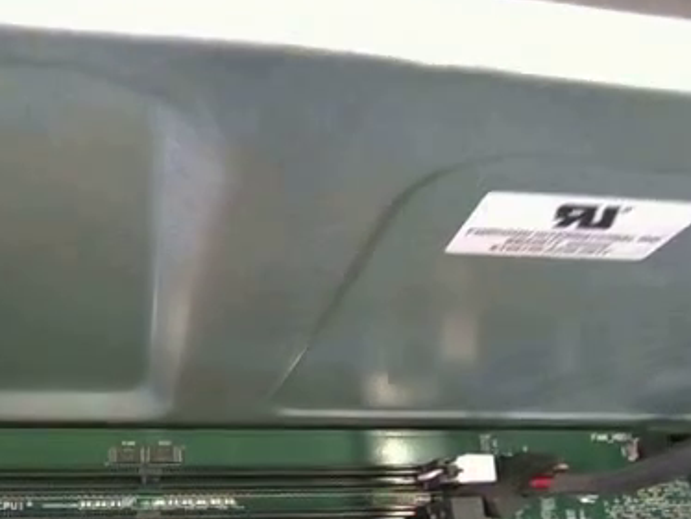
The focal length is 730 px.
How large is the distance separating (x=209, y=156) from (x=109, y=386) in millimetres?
100

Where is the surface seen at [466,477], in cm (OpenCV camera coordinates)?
(2.9, 5.3, 17.5)

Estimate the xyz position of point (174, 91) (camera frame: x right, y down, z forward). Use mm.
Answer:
(-16, -16, 68)

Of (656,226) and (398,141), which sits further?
(656,226)

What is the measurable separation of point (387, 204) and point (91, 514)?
11.8 centimetres

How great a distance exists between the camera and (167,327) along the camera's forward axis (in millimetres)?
125

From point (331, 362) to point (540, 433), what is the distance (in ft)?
0.281

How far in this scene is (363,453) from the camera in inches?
7.32

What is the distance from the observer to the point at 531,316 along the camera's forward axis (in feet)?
0.419

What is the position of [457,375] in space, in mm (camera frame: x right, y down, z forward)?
(24, 25, 160)

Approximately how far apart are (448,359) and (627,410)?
81mm

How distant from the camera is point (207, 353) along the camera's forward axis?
0.449ft

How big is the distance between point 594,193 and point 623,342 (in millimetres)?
64

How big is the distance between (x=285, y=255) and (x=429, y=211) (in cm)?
2.1

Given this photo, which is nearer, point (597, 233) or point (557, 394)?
point (597, 233)

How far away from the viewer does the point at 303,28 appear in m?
0.047

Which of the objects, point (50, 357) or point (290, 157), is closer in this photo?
point (290, 157)

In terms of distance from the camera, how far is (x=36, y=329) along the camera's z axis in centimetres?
12.5

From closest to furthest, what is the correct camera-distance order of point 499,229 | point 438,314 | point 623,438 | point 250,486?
point 499,229
point 438,314
point 250,486
point 623,438

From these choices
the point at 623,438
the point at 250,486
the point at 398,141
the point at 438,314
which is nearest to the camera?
the point at 398,141

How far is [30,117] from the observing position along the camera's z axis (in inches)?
2.82

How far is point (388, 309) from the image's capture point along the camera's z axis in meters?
0.121

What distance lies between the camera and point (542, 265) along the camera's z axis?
108 mm
